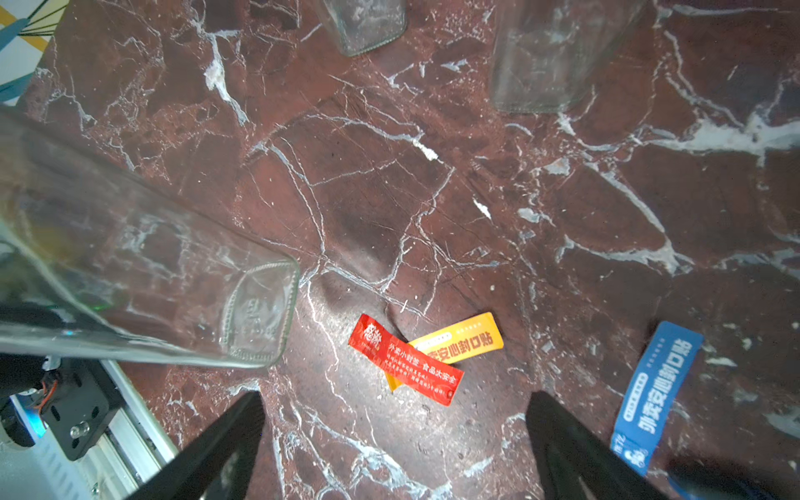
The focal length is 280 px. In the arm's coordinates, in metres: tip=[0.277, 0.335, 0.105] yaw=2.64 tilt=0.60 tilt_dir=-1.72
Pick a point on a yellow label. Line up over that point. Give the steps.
Yellow label: pixel (471, 337)
Where the gripper would land: (426, 342)
Error right in the image ≈ 0.028 m
Error up in the image ≈ 0.005 m
Image right, in the arm's axes = (cos(yaw), sin(yaw)) = (cos(2.64), sin(2.64)) = (-0.877, 0.481)
Image up, in the arm's axes = (-sin(yaw), cos(yaw)) = (-0.481, -0.877)
Move = error right * image right + error up * image up = 0.028 * (-0.877, 0.481) + 0.005 * (-0.481, -0.877) = (-0.027, 0.009) m
Goal = tip + move = (0.277, 0.335) + (-0.027, 0.009) = (0.250, 0.344) m
Length of the move = sqrt((-0.027)^2 + 0.009^2) = 0.028 m
Lined up before moving (within 0.02 m)? 0.028 >= 0.02, so no
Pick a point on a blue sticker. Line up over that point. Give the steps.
Blue sticker: pixel (668, 358)
Where the gripper would land: (426, 342)
Error right in the image ≈ 0.132 m
Error up in the image ≈ 0.001 m
Image right, in the arm's axes = (cos(yaw), sin(yaw)) = (cos(2.64), sin(2.64)) = (-0.877, 0.481)
Image up, in the arm's axes = (-sin(yaw), cos(yaw)) = (-0.481, -0.877)
Move = error right * image right + error up * image up = 0.132 * (-0.877, 0.481) + 0.001 * (-0.481, -0.877) = (-0.116, 0.063) m
Goal = tip + move = (0.277, 0.335) + (-0.116, 0.063) = (0.161, 0.398) m
Length of the move = sqrt((-0.116)^2 + 0.063^2) = 0.132 m
Lined up before moving (within 0.02 m)? 0.132 >= 0.02, so no
